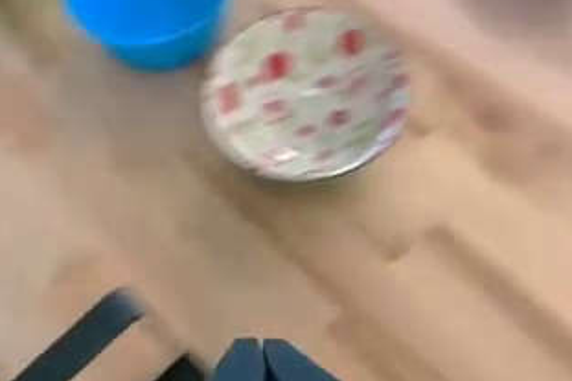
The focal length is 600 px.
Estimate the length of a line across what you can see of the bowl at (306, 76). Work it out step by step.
Physical size ≈ 12.1 cm
Edges: (203, 94), (407, 94)
Size in the image = 407 - 203 = 204 px
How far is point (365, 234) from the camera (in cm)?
38.0
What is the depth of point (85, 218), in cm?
40.9
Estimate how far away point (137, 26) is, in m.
0.45
